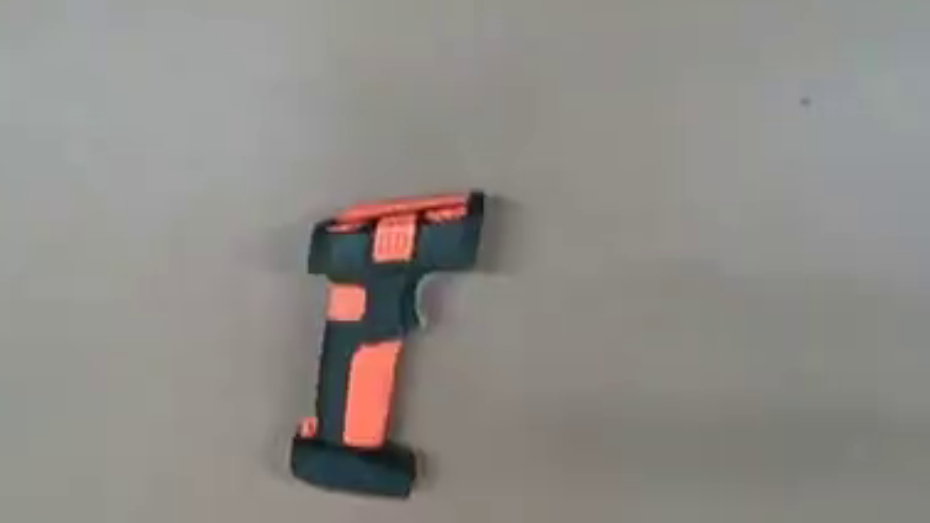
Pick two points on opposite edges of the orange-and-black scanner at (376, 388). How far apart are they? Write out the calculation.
Actual size ≈ 18.3 cm
Opposite edges: (363, 491), (400, 199)
Apparent size = sqrt((400 - 363)^2 + (491 - 199)^2) = 294 px
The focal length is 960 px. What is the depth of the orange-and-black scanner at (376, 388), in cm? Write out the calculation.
Depth = focal length * actual size / apparent size = 960 * 18.3 / 294 = 59.8 cm
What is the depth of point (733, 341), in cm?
60.5
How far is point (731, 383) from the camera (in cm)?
60.9
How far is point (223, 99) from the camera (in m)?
0.587
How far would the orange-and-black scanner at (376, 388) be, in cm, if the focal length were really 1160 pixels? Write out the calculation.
Depth = focal length * actual size / apparent size = 1160 * 18.3 / 294 = 72.2 cm
